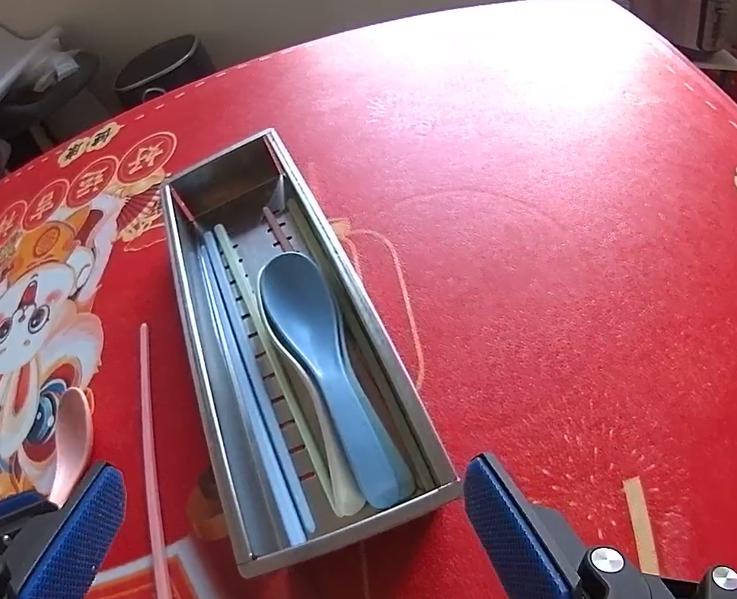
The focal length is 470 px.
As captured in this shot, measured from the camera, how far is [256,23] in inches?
41.66

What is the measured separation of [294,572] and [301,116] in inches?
14.27

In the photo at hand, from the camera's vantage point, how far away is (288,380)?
251 millimetres

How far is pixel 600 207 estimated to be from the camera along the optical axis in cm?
28.3

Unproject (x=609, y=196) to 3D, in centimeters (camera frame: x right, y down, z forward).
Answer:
(16.7, -7.2, 28.7)

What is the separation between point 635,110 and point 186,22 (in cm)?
111.0

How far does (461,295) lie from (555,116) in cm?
19.5

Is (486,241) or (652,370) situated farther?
(486,241)

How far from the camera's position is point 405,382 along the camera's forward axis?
19.9cm

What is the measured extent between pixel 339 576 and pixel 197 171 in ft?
0.937

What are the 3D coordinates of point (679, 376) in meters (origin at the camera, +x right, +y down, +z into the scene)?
(0.171, 0.035, 0.212)

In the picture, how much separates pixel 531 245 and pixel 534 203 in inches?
1.45

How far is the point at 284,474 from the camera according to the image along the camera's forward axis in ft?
0.720

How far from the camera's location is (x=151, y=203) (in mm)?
378

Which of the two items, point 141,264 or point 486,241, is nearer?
point 486,241

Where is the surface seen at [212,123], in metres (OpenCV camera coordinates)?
(-0.151, -0.181, 0.433)

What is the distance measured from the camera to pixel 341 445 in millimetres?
206

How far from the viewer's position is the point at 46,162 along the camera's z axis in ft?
1.647

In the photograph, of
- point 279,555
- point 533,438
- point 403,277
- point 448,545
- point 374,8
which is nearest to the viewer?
point 279,555

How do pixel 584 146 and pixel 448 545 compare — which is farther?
pixel 584 146

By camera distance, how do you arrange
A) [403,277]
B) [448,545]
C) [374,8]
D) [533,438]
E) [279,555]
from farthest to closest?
[374,8] → [403,277] → [533,438] → [448,545] → [279,555]

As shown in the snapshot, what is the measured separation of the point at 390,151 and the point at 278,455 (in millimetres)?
236

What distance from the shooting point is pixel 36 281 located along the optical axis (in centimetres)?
36.0
